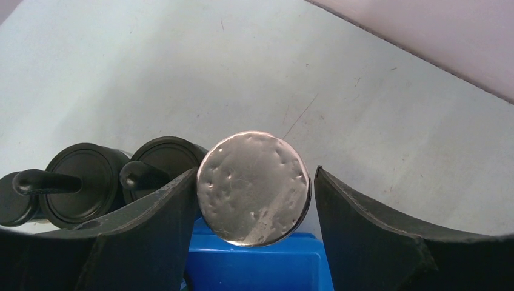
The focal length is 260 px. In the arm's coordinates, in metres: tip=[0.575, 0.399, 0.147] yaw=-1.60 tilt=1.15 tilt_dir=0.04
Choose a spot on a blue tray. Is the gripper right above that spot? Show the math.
Blue tray: at (286, 266)
Where the gripper would land: (256, 175)
Gap right in the image ≈ 0.012 m
Gap up in the image ≈ -0.071 m
Image right, in the arm's axes = (cos(yaw), sin(yaw)) = (cos(-1.60), sin(-1.60)) = (-0.029, -1.000)
Image up, in the arm's axes = (-sin(yaw), cos(yaw)) = (1.000, -0.029)
Move = gap right × image right + gap up × image up = 0.012 × (-0.029, -1.000) + (-0.071) × (1.000, -0.029) = (-0.071, -0.010) m
Goal = tip + move = (0.575, 0.399) + (-0.071, -0.010) = (0.504, 0.389) m
Distance to move = √((-0.071)² + (-0.010)²) = 0.072 m
Lined up (within 0.02 m)? 0.072 ≥ 0.02, so no
